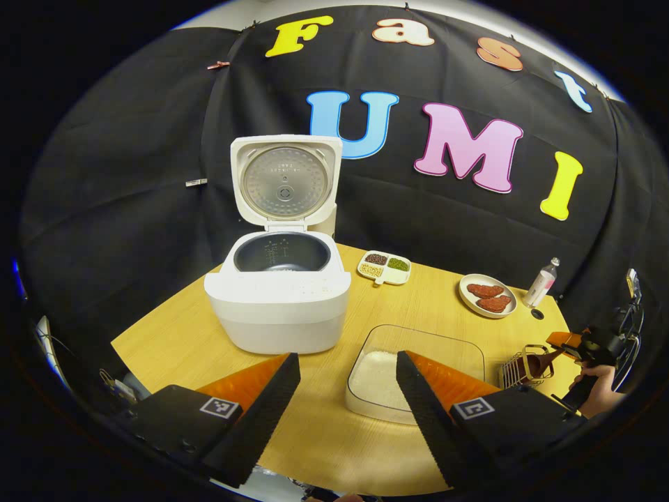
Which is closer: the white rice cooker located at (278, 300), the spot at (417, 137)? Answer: The white rice cooker located at (278, 300), it seems.
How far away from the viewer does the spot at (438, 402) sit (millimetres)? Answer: 73 millimetres from the camera.
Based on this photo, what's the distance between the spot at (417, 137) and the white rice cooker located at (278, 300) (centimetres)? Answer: approx 67.1 centimetres
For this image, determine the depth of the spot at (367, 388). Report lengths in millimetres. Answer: Close to 308 millimetres.
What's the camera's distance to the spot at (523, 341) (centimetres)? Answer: It's about 39.0 centimetres away.
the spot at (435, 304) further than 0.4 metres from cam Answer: Yep.
